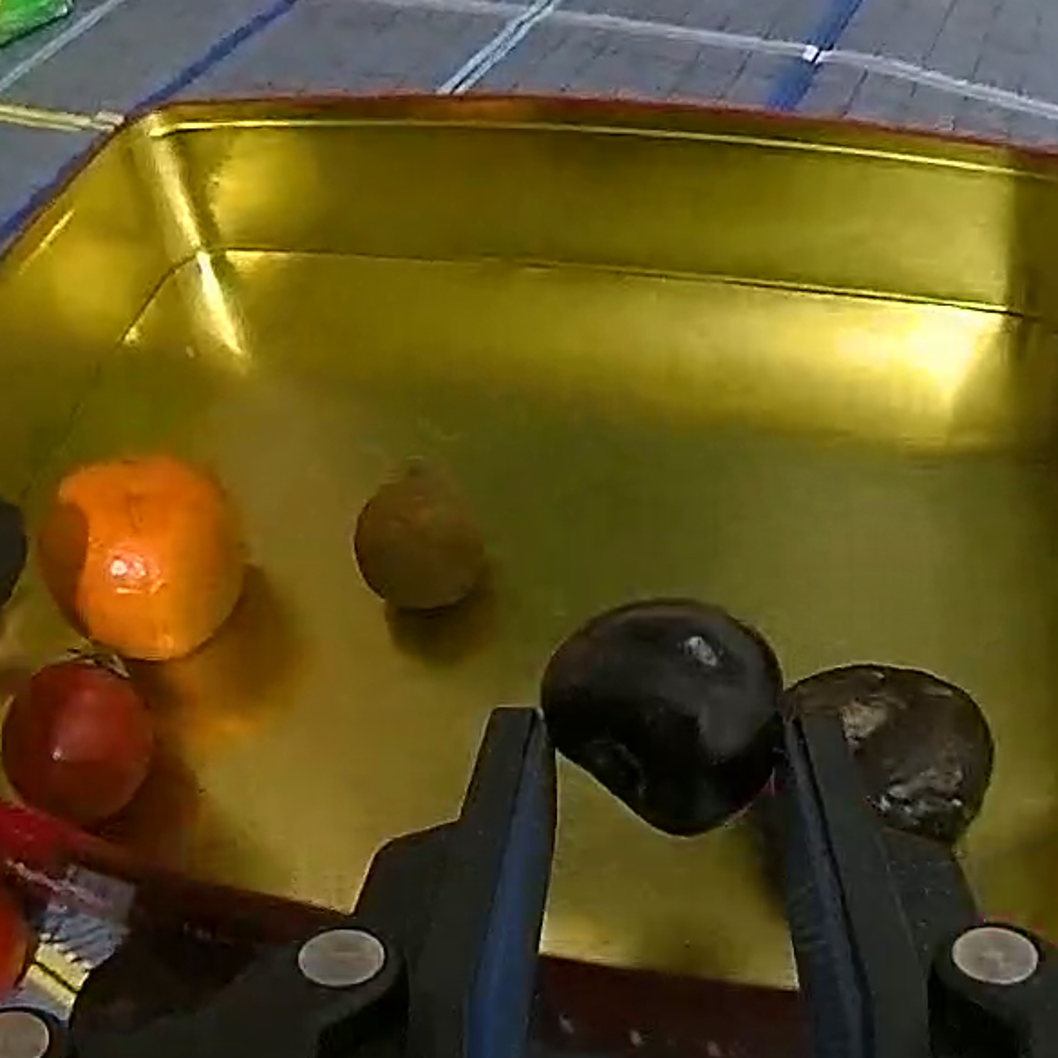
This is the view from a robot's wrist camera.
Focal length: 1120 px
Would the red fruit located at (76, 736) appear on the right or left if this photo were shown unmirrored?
Left.
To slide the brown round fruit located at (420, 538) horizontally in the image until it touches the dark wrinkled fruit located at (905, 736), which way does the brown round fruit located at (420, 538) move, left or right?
Right.
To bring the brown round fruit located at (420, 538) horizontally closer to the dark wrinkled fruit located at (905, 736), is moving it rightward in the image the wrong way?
No.
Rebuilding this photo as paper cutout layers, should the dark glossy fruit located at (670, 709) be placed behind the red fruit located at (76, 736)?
No.
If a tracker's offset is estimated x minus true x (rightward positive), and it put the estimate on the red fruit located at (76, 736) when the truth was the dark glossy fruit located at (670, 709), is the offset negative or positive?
Negative.
